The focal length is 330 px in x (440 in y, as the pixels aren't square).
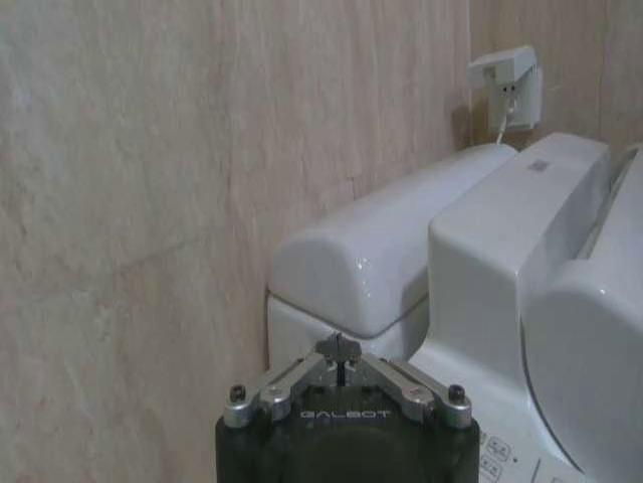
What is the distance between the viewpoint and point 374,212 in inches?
13.51

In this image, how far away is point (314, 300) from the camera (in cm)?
31.2

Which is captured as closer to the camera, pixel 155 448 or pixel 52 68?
pixel 52 68

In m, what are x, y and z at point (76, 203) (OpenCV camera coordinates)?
(-0.207, -0.027, 0.269)

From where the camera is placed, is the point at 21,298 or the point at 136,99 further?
the point at 136,99

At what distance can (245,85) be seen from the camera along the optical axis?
37.0 cm

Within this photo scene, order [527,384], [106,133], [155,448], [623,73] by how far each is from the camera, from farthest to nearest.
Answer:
[623,73]
[155,448]
[106,133]
[527,384]

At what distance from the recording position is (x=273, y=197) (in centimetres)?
40.5

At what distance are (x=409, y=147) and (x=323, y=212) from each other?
0.825 feet

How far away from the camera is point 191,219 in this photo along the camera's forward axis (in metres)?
0.334

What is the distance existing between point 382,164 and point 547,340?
0.393 metres

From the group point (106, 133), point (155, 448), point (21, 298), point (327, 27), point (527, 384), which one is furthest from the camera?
point (327, 27)

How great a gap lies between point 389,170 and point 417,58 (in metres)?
0.193

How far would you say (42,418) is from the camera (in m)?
0.257

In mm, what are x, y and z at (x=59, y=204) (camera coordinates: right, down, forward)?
(-215, -26, 261)

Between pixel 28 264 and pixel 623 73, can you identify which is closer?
pixel 28 264

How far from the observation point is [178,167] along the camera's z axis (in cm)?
32.3

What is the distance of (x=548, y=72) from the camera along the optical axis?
712mm

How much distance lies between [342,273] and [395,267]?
5.0 cm

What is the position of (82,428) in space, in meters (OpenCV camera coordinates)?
(-0.206, 0.115, 0.274)

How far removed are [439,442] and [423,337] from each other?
0.209m

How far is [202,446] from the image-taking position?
1.130 feet

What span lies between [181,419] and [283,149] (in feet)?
0.841
